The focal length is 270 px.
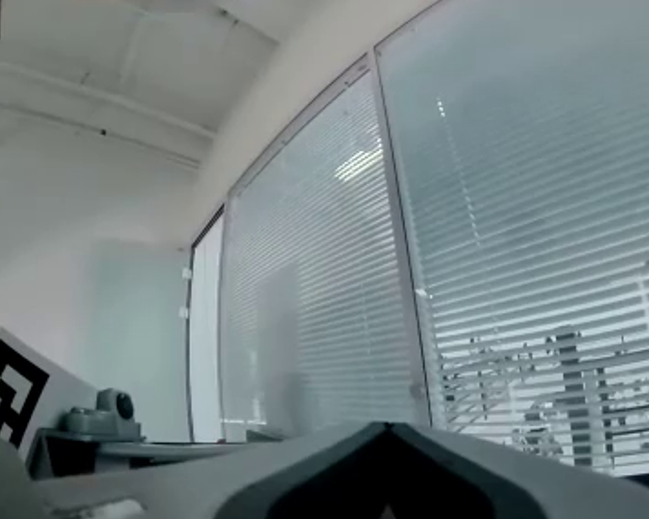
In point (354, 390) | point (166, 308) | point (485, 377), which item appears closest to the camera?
point (485, 377)

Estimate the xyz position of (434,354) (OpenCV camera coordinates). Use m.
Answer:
(0.220, 0.194, 0.507)

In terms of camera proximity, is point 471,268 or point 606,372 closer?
point 606,372

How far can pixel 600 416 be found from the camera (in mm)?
248

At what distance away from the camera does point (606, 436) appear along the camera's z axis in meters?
0.231

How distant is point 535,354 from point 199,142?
2.898 meters

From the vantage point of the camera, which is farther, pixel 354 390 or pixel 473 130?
pixel 354 390

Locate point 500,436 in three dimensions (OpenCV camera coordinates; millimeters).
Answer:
(303, 322, 369)

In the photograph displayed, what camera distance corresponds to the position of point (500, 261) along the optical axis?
441 mm

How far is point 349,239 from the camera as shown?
0.779m

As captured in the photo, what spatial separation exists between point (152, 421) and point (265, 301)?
59.34 inches

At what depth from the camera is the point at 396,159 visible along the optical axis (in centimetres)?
69.5

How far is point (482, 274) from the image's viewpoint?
18.31 inches

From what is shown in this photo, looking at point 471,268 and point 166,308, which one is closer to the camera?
point 471,268

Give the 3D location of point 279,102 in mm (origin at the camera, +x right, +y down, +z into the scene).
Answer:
(-263, -834, 1412)

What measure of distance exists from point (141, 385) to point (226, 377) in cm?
101.9

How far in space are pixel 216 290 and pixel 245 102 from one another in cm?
135.4

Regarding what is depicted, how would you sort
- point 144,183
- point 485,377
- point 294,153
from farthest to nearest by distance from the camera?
point 144,183
point 294,153
point 485,377

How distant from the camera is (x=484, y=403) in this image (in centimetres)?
40.9

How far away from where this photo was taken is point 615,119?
0.964 feet

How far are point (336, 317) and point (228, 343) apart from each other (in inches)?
29.98

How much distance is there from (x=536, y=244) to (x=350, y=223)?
0.497 metres

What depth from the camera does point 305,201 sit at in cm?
99.7
